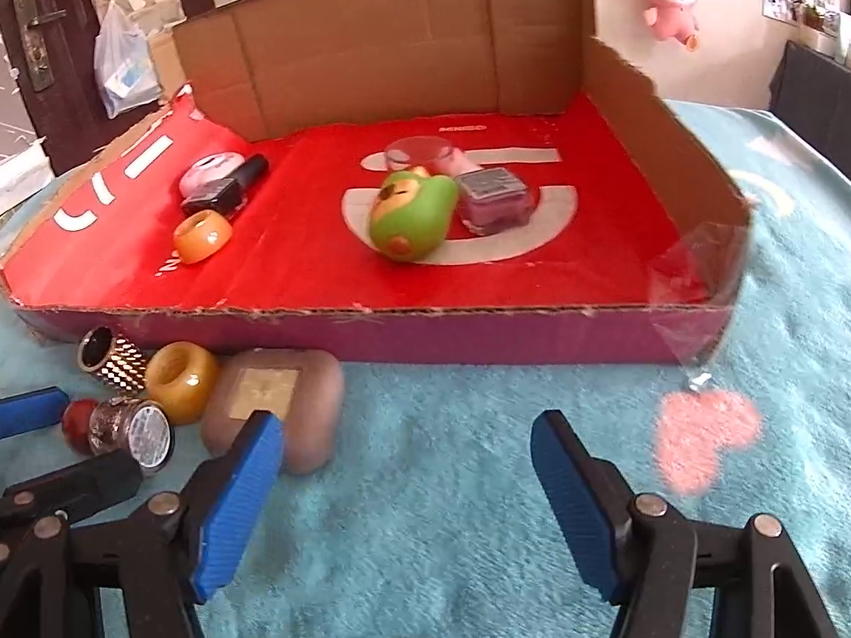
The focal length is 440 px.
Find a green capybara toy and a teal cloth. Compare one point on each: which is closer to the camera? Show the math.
Green capybara toy: pixel (412, 211), depth ≈ 18.8 cm
Teal cloth: pixel (409, 590), depth ≈ 10.9 cm
Compare the depths: 10.9 < 18.8
Closer to the camera: teal cloth
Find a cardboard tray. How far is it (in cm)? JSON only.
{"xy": [484, 46], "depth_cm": 29.8}
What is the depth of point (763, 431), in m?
0.117
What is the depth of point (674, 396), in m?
0.138
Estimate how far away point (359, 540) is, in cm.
12.2
